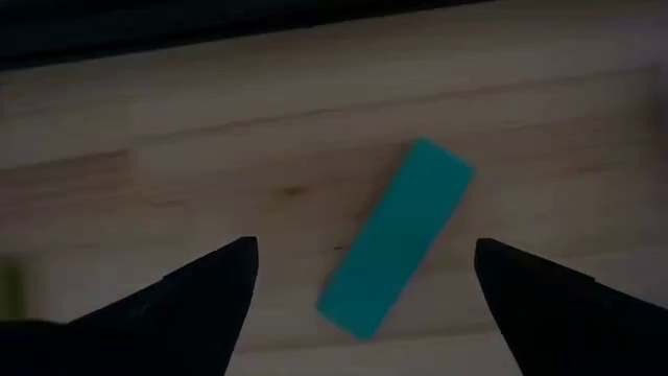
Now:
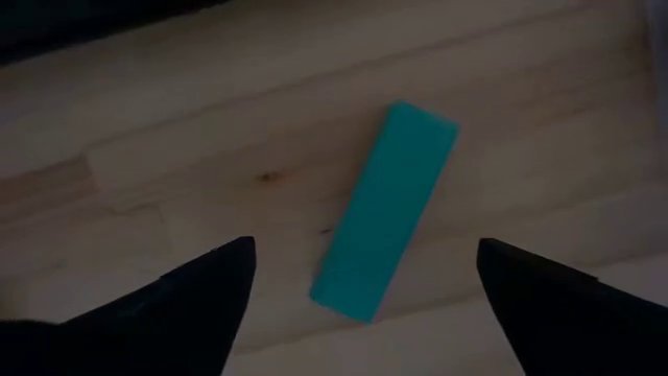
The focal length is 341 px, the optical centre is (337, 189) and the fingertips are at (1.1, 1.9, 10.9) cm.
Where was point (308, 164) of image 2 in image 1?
[330, 185]
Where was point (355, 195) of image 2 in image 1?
[371, 217]
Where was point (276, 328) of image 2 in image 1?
[279, 335]
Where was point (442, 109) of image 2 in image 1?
[461, 150]
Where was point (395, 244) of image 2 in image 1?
[404, 267]
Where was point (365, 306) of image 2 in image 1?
[368, 322]
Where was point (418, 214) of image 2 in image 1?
[429, 242]
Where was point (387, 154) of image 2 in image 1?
[406, 184]
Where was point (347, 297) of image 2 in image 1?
[352, 311]
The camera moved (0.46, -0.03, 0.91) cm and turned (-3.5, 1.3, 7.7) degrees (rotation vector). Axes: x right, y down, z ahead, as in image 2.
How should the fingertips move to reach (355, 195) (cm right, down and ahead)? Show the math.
In image 1: (371, 217)
Lens distortion: small, but the point shifts too little to triangulate reliably
Estimated depth ~ 11.8 cm
Right of the camera = (x - centre x) * depth / focal length = (355 - 337) * 11.8 / 341 = 0.6 cm
Down from the camera = (y - centre y) * depth / focal length = (195 - 189) * 11.8 / 341 = 0.2 cm
From the fingertips = (right, down, depth) - fingertips = (0.6, 0.2, 11.8) - (1.1, 1.9, 10.9) = (-0.5, -1.7, 0.9) cm
Is that point where the fingertips would close? maybe
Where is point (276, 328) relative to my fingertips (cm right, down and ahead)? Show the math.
In image 1: (279, 335)
Lens distortion: small
Corrected for the turn = (279, 335) rotated by (3.5, -1.3, -7.7) degrees = (291, 318)
Parallax in x = 291 - 276 = 15 px
Pixels from centre = 291 - 337 = -46 px
Depth = (focal length * move right - pixels from centre * move ahead) / parallax = (341 * 0.46 - (-46) * 0.91) / 15 = (156.86 - (-41.86)) / 15 = 198.72 / 15 = 13.2 cm
Right of the camera = (x - centre x) * depth / focal length = (276 - 337) * 13.2 / 341 = -2.4 cm
Down from the camera = (y - centre y) * depth / focal length = (328 - 189) * 13.2 / 341 = 5.4 cm
From the fingertips = (right, down, depth) - fingertips = (-2.4, 5.4, 13.2) - (1.1, 1.9, 10.9) = (-3.5, 3.5, 2.3) cm
Is that point where the fingertips would close? no
